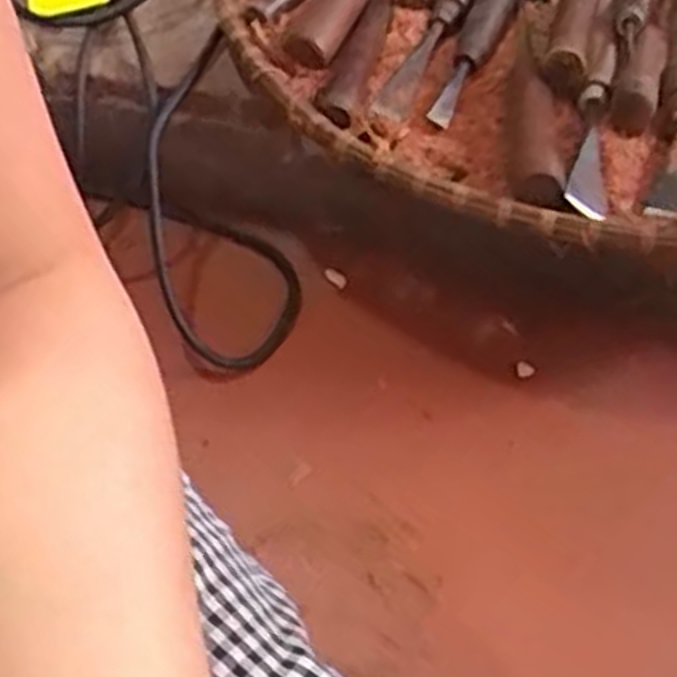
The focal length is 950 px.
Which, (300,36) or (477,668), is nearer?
(477,668)

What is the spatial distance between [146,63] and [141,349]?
0.348m

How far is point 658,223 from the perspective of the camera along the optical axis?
468mm

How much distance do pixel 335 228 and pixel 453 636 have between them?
10.24 inches

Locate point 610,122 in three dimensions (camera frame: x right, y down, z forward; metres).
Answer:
(0.147, -0.116, 0.515)

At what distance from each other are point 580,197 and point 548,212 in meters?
0.022

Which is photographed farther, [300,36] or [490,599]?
[300,36]

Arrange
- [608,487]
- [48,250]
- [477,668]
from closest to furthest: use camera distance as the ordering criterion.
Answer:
1. [48,250]
2. [477,668]
3. [608,487]

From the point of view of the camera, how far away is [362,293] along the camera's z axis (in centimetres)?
59.4

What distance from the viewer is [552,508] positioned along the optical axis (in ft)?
1.641

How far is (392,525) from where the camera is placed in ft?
1.631

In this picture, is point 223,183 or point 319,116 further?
point 223,183

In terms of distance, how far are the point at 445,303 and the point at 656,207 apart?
15.3 cm

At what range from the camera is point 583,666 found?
0.443m

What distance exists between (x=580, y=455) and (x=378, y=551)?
0.416 feet

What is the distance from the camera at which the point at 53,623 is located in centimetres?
23.2

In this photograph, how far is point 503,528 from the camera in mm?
490

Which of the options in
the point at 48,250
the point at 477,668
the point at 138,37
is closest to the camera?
the point at 48,250

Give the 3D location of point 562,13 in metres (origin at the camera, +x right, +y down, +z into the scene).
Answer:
(0.128, -0.185, 0.550)

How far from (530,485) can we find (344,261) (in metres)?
0.187

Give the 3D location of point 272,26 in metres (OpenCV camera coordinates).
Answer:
(-0.037, -0.179, 0.567)

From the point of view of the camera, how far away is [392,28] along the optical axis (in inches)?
22.85

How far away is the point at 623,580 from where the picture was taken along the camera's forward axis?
47.5 cm
